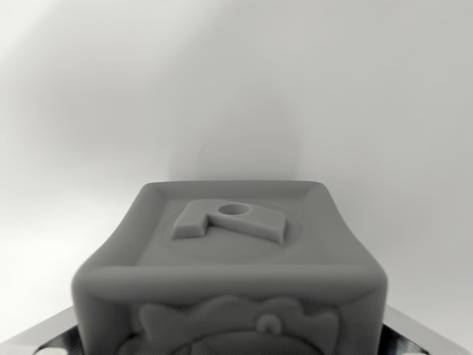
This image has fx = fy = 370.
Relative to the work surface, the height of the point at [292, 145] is zero centimetres.
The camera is twelve centimetres above the work surface.
